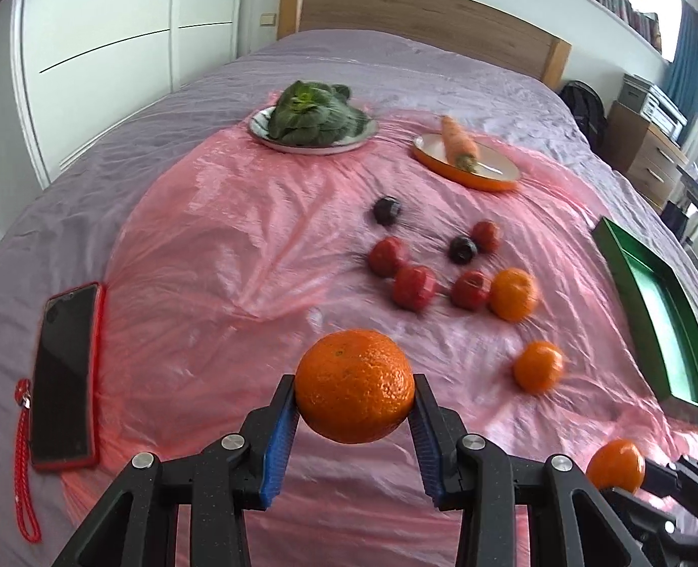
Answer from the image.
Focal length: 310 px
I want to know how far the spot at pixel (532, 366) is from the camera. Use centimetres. It's roughly 18.7 centimetres from the lens.
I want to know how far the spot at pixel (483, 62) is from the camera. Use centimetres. It's roughly 105.2 centimetres from the lens.
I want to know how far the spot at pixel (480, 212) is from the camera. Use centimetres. It's roughly 30.8 centimetres from the lens.
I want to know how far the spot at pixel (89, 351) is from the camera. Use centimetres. It's roughly 16.8 centimetres from the lens.
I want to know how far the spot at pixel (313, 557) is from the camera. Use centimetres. It's roughly 10.8 centimetres from the lens.
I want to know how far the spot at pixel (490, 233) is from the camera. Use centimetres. It's roughly 27.3 centimetres from the lens.
